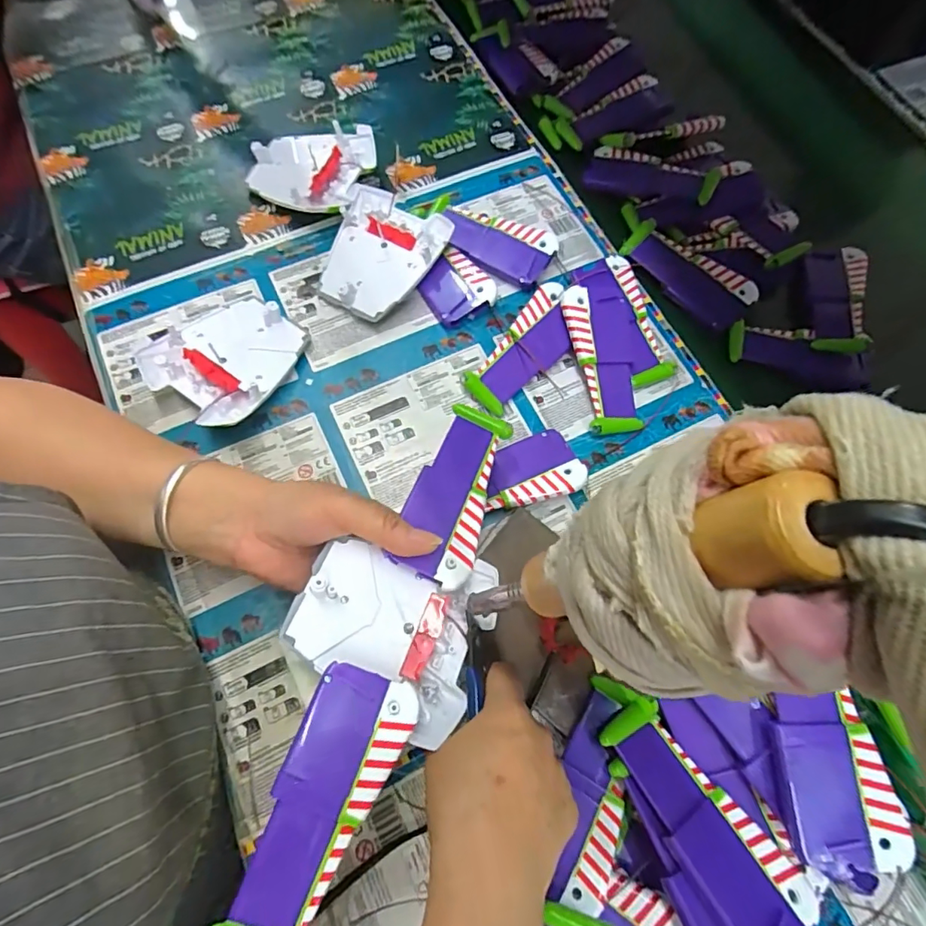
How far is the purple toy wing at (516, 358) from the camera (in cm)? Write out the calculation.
Opposite edges: (564, 288), (471, 396)
Actual span ~ 11.7 cm
Span in pixels = sqrt((564 - 471)**2 + (396 - 288)**2) = 143 px
Focal length ~ 500 px
Depth = focal length * actual span / span in pixels = 500 * 11.7 / 143 = 40.9 cm
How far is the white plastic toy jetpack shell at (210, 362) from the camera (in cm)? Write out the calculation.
Opposite edges: (157, 391), (273, 302)
Actual span ~ 11.6 cm
Span in pixels = sqrt((273 - 157)**2 + (391 - 302)**2) = 146 px
Depth = focal length * actual span / span in pixels = 500 * 11.6 / 146 = 39.7 cm
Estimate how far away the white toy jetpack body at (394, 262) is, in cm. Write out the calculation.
Opposite edges: (391, 193), (343, 309)
Actual span ~ 10.8 cm
Span in pixels = sqrt((391 - 343)**2 + (309 - 193)**2) = 126 px
Depth = focal length * actual span / span in pixels = 500 * 10.8 / 126 = 42.9 cm
